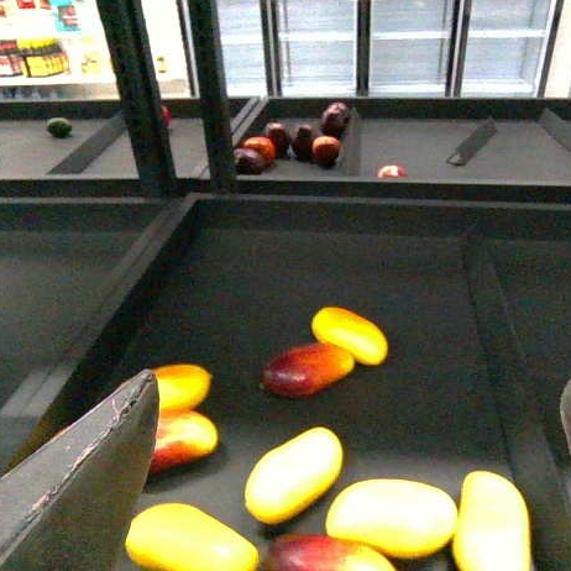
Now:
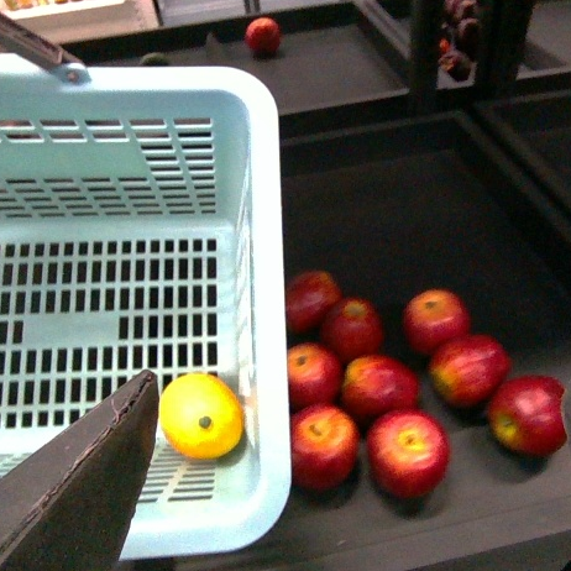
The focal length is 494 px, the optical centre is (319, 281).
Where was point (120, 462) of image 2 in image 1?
on the gripper
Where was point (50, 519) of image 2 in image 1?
on the gripper
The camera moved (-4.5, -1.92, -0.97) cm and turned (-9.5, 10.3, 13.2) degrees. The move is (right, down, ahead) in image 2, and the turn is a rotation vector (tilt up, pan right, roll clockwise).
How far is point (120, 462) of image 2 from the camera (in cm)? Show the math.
In image 1: it moves with the camera, so can't triangulate
Depth ≈ 8.3 cm
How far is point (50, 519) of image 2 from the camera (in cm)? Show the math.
In image 1: it moves with the camera, so can't triangulate
Depth ≈ 6.6 cm
